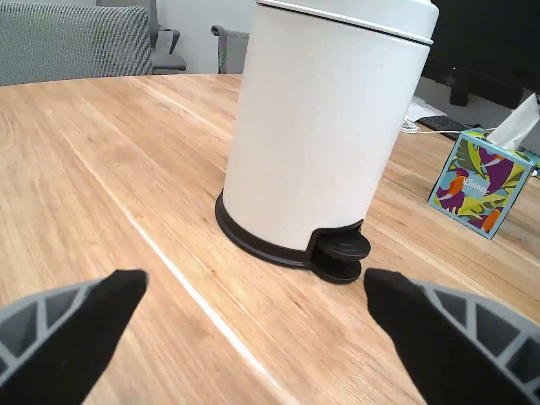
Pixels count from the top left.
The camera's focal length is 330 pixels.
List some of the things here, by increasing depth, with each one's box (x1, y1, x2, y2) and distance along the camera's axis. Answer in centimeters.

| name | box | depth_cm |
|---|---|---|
| colorful tissue box | [428, 129, 539, 239] | 47.4 |
| black keyboard | [417, 115, 475, 141] | 101.1 |
| gray mesh office chair | [211, 25, 249, 74] | 114.2 |

